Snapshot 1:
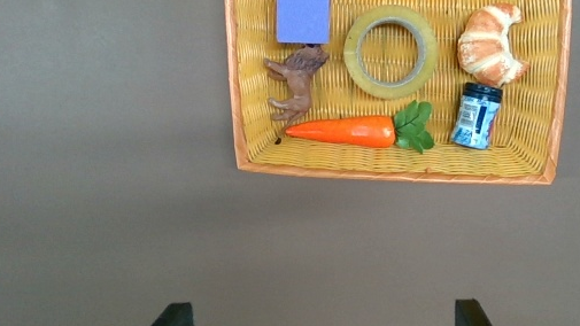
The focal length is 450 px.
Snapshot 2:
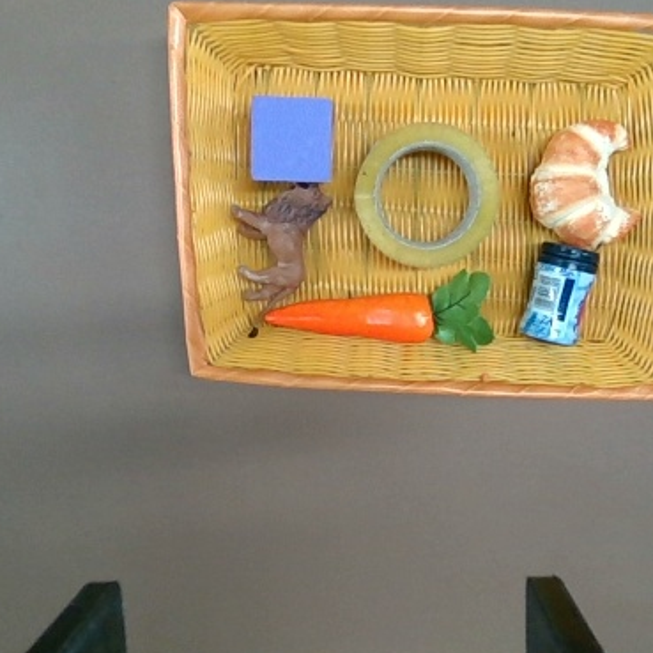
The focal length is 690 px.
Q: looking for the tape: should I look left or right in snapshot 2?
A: right
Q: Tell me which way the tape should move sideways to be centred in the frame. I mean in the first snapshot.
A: left
